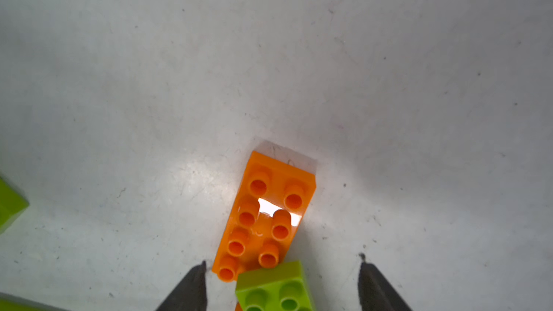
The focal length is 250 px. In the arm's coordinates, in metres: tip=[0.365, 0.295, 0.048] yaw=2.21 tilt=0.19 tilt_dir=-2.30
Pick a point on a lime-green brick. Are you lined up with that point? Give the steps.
Lime-green brick: at (274, 295)
Spot straight below the gripper: (289, 242)
Error right in the image ≈ -0.006 m
Error up in the image ≈ -0.022 m
Image right, in the arm's axes = (cos(yaw), sin(yaw)) = (cos(2.21), sin(2.21)) = (-0.597, 0.803)
Image up, in the arm's axes = (-sin(yaw), cos(yaw)) = (-0.803, -0.597)
Move = error right × image right + error up × image up = -0.006 × (-0.597, 0.803) + (-0.022) × (-0.803, -0.597) = (0.021, 0.008) m
Target = tip + move = (0.365, 0.295) + (0.021, 0.008) = (0.386, 0.303) m
Length of the move = √(0.021² + 0.008²) = 0.022 m
Lined up (within 0.02 m)? 0.022 ≥ 0.02, so no
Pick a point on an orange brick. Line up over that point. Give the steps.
Orange brick: at (276, 190)
Spot straight below the gripper: (289, 242)
Error right in the image ≈ -0.005 m
Error up in the image ≈ 0.023 m
Image right, in the arm's axes = (cos(yaw), sin(yaw)) = (cos(2.21), sin(2.21)) = (-0.597, 0.803)
Image up, in the arm's axes = (-sin(yaw), cos(yaw)) = (-0.803, -0.597)
Move = error right × image right + error up × image up = -0.005 × (-0.597, 0.803) + 0.023 × (-0.803, -0.597) = (-0.015, -0.018) m
Target = tip + move = (0.365, 0.295) + (-0.015, -0.018) = (0.350, 0.277) m
Length of the move = √((-0.015)² + (-0.018)²) = 0.023 m
Lined up to begin with (within 0.02 m)? 0.023 ≥ 0.02, so no
